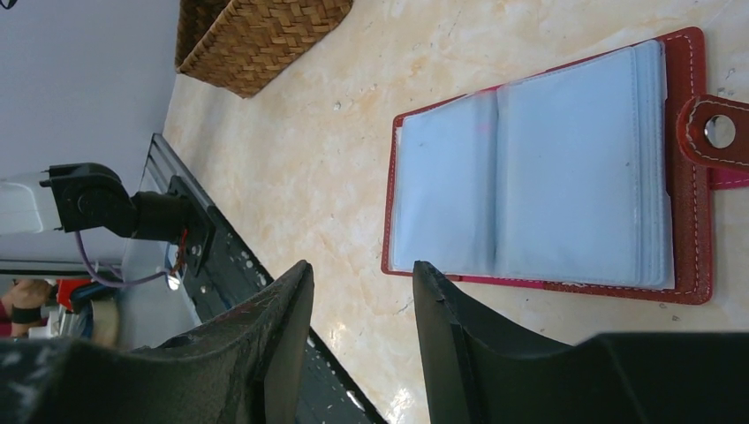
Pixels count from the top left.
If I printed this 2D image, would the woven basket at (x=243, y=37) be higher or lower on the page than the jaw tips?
higher
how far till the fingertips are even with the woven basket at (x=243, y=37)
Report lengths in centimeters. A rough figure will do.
25 cm
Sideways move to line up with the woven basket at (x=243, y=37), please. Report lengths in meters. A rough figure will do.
left by 0.11 m
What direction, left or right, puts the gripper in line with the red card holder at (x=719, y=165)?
right
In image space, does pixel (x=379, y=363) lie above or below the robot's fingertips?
below
